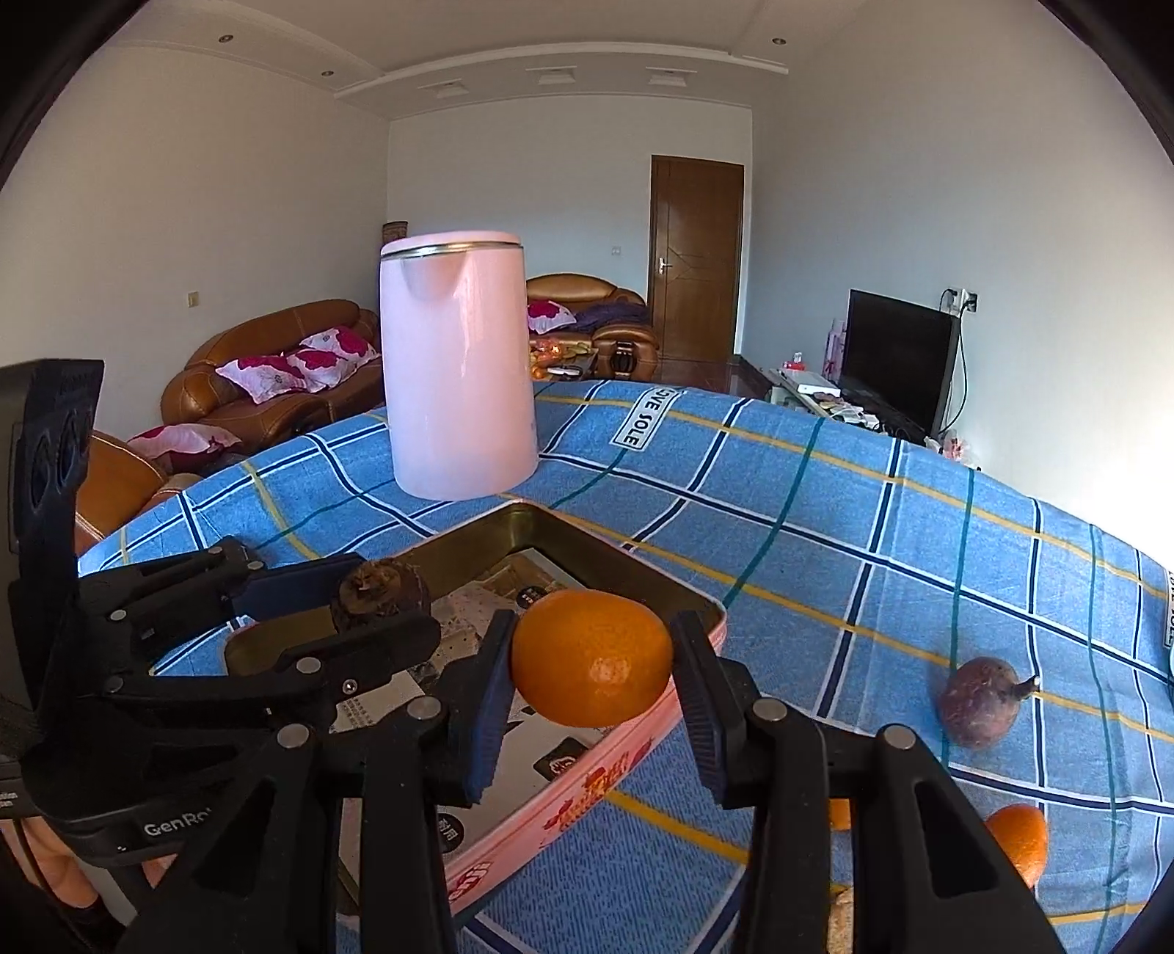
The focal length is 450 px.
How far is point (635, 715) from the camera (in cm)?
9.7
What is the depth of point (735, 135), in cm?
307.1
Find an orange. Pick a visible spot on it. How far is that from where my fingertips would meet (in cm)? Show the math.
Where the fingertips would meet: at (596, 630), depth ≈ 12.9 cm
Orange: at (593, 657), depth ≈ 9.5 cm
Ahead = object depth - fingertip depth = 9.5 - 12.9 = -3.4 cm
Right of the fingertips ≈ -0.1 cm
Down from the fingertips ≈ -0.3 cm
Distance = √(ahead² + right² + down²) = √((-3.4)² + (-0.1)² + (-0.3)²) = 3.4 cm
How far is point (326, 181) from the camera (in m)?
2.545
